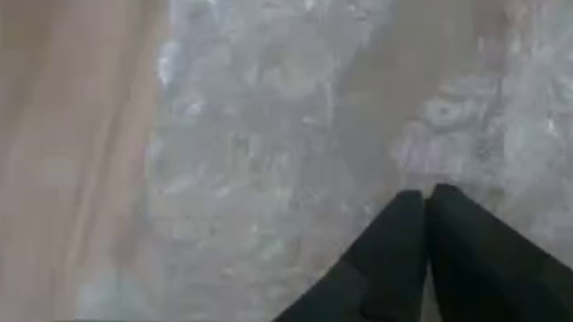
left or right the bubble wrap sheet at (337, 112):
left
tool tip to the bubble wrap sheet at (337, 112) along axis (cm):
1.8
